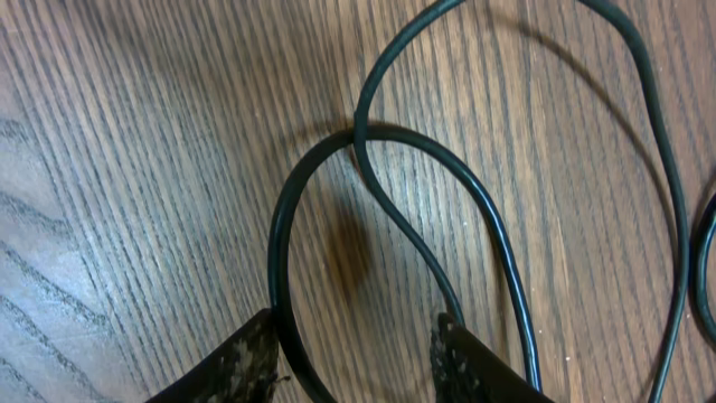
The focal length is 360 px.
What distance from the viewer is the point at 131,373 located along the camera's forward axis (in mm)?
124

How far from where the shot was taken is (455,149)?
5.10 inches

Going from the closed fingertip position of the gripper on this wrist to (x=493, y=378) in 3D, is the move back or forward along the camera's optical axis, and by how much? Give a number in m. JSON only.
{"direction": "back", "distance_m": 0.034}

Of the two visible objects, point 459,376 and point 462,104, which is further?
point 462,104

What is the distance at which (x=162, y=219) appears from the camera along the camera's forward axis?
11.7 centimetres

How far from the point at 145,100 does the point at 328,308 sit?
91 mm

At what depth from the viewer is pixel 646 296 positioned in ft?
0.503

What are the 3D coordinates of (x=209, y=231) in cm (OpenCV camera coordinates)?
(-5.0, 1.0, 12.0)

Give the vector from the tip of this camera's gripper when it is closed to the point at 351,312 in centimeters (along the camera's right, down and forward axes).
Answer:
(-0.2, 0.7, 3.8)

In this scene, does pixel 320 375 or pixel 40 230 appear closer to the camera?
pixel 40 230

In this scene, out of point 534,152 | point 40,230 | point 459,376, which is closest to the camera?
point 459,376

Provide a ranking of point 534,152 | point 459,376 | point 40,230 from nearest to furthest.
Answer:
point 459,376, point 40,230, point 534,152

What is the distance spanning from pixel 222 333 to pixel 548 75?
0.487 feet

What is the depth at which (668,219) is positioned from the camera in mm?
149

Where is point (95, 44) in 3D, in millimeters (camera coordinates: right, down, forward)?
(-78, -47, 107)

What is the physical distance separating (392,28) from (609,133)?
93mm

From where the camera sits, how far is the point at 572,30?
13.0cm

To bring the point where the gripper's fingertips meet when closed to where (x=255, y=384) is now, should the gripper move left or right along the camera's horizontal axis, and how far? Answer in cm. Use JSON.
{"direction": "left", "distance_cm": 2.2}

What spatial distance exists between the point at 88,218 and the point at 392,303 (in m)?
0.105

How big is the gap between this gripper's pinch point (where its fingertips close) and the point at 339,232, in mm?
40

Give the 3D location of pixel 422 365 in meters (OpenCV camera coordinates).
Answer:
(0.025, 0.064, 0.141)

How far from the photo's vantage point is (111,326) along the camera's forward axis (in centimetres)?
12.0

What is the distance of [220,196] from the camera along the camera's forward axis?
11.9 cm

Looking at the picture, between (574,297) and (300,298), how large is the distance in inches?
4.35

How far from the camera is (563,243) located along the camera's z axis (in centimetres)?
14.3

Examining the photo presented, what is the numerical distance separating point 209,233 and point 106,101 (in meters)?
0.050
